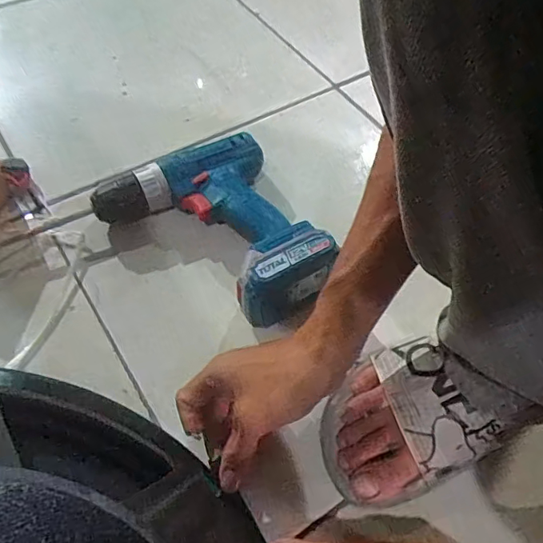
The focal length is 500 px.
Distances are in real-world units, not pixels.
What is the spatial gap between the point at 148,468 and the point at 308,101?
1.571ft

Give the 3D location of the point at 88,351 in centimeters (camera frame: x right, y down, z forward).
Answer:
(-16.2, 7.1, 44.5)

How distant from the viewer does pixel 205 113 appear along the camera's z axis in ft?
2.13

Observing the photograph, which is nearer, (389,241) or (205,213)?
(389,241)

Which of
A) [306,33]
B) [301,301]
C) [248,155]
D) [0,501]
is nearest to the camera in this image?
[0,501]

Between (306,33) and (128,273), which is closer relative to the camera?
(128,273)

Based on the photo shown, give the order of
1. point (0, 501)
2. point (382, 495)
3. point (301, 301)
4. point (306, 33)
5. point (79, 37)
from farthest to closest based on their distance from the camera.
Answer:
point (306, 33)
point (79, 37)
point (301, 301)
point (382, 495)
point (0, 501)

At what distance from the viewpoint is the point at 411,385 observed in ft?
1.28

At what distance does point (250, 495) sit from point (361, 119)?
45.1 cm

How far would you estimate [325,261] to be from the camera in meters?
0.44

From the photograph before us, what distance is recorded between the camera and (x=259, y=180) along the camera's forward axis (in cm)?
56.8

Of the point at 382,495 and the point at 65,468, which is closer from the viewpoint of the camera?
the point at 65,468

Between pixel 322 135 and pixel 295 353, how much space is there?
350 mm

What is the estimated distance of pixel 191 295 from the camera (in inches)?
19.24

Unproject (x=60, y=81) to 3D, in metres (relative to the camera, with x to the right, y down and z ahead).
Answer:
(-0.264, -0.238, 0.625)

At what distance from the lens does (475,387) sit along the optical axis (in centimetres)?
35.7

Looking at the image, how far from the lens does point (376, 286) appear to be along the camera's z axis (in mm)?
356

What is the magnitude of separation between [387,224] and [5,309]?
13.86 inches

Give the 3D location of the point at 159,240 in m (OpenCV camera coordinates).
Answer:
(-0.114, -0.032, 0.512)

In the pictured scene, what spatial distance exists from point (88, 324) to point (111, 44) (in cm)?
42.1

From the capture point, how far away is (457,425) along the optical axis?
14.51 inches

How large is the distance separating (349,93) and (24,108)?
0.40 meters

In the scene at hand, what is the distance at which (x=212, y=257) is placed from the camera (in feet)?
1.66
